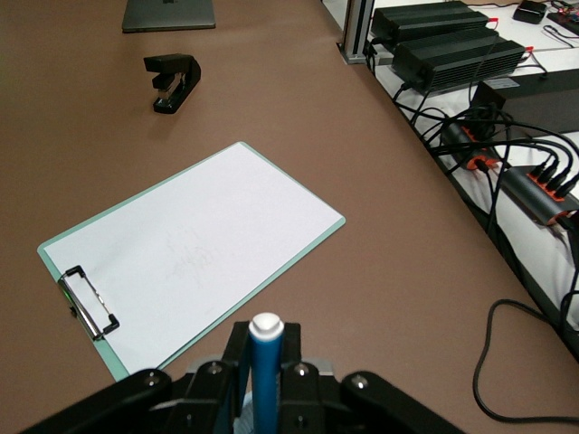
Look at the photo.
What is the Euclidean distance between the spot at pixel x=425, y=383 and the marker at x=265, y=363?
Roughly 24.0 centimetres in a straight line.
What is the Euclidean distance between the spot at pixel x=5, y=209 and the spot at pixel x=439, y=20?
Roughly 89.5 centimetres in a straight line.
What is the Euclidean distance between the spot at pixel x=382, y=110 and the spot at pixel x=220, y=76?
Roughly 32.0 centimetres in a straight line.
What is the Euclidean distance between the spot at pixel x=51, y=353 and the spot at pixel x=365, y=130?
Roughly 51.9 centimetres in a straight line.
